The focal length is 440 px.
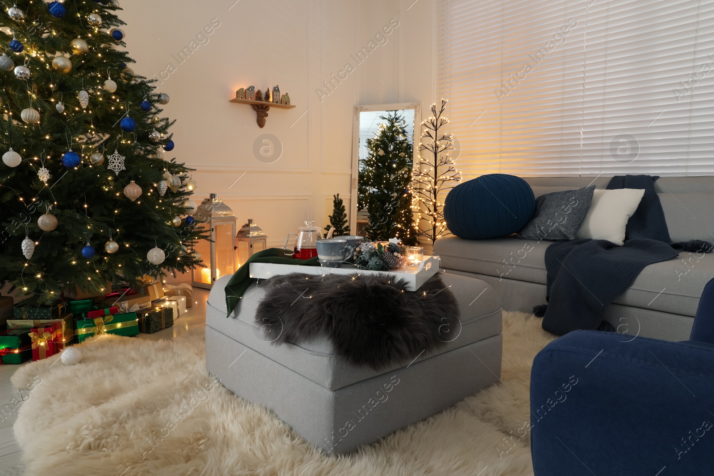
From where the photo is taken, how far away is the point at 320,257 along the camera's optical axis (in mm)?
1546

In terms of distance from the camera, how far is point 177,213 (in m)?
2.41

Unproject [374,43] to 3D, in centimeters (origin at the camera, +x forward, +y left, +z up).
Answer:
(484, -19, 215)

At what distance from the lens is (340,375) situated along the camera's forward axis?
1141mm

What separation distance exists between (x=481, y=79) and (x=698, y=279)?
2838 millimetres

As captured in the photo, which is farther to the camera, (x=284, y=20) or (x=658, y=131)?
(x=284, y=20)

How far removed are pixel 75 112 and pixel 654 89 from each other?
12.2ft

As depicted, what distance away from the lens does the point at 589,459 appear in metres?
0.46

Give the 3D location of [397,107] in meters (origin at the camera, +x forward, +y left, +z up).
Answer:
(4.53, -0.42, 1.35)

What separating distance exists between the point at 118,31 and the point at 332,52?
8.65 feet

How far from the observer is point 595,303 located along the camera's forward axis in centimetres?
209

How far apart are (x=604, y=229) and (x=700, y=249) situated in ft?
1.49

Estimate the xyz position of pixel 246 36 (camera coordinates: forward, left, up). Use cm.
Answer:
(389, 99, 179)

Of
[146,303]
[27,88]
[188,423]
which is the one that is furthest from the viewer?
[146,303]

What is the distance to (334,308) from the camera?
118cm

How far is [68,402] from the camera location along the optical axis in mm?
1474

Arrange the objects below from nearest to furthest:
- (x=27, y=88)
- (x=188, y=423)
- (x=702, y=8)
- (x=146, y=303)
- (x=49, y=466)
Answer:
(x=49, y=466) < (x=188, y=423) < (x=27, y=88) < (x=146, y=303) < (x=702, y=8)

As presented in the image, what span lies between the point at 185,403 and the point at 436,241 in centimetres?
210

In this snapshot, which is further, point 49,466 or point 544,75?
point 544,75

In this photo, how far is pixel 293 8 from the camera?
13.9 ft

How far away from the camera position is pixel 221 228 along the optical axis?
128 inches

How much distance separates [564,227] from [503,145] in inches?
60.3

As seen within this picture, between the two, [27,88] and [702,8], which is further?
[702,8]
